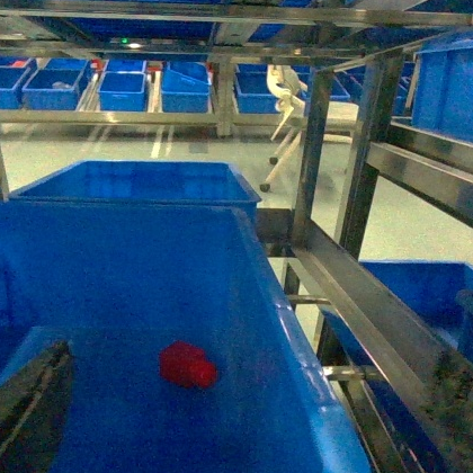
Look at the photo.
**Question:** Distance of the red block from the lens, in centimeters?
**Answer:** ~46.2 cm

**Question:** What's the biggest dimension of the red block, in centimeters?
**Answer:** ~6.5 cm

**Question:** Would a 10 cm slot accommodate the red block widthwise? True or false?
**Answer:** true

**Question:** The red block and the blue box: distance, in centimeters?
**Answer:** ~31.0 cm

